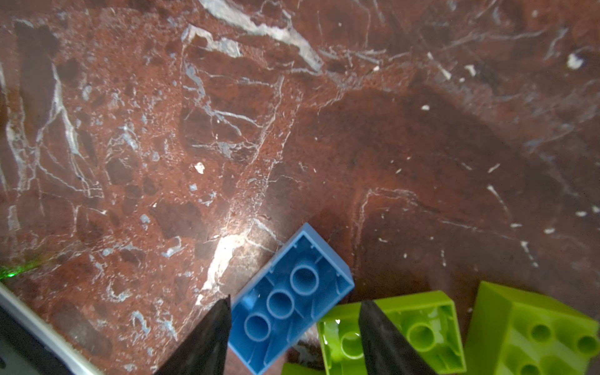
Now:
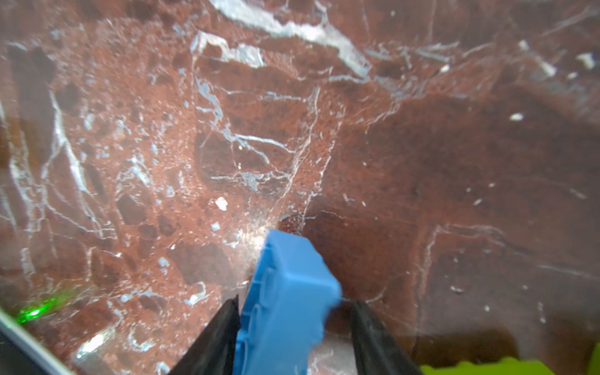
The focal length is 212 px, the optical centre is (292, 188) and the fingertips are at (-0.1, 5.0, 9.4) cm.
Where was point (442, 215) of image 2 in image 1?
[373, 181]
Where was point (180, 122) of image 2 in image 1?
[168, 97]
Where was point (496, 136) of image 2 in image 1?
[411, 121]
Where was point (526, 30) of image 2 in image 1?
[431, 45]
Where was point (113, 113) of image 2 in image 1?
[110, 87]
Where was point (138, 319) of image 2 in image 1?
[117, 272]
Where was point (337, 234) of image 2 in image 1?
[293, 195]
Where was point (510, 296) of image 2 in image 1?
[421, 245]
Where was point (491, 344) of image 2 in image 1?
[407, 285]
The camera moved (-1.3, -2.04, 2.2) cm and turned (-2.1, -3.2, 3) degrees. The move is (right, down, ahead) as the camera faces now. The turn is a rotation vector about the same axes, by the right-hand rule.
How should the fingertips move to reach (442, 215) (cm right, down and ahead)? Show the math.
Match in image 1: (373, 181)
Lens distortion: small
Corrected for the turn = (373, 181) rotated by (2.1, 3.2, -3) degrees = (386, 168)
Parallax in x = 386 − 442 = -56 px
Pixels from centre = 386 − 292 = 94 px
Depth = (focal length × move right − pixels from centre × move ahead) / parallax = (212 × (-1.3) − 94 × 2.2) / (-56) = (-275.6 − 206.8) / (-56) = -482.4 / (-56) = 8.6 cm
Right of the camera = (x − centre x) × depth / focal length = (442 − 292) × 8.6 / 212 = 6.1 cm
Down from the camera = (y − centre y) × depth / focal length = (215 − 188) × 8.6 / 212 = 1.1 cm
Offset = (right, down, depth) − fingertips = (6.1, 1.1, 8.6) − (-0.1, 5.0, 9.4) = (6.2, -3.9, -0.8) cm
Between the fingers? no
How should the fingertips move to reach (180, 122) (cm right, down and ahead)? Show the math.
Match in image 1: (168, 97)
Lens distortion: small, but non-square pixels can throw off triangulation
Depth by eye ≈ 10.5 cm
Right of the camera ≈ -5.5 cm
Down from the camera ≈ -3.1 cm
Offset = (right, down, depth) − fingertips = (-5.5, -3.1, 10.5) − (-0.1, 5.0, 9.4) = (-5.4, -8.1, 1.1) cm
Between the fingers? no
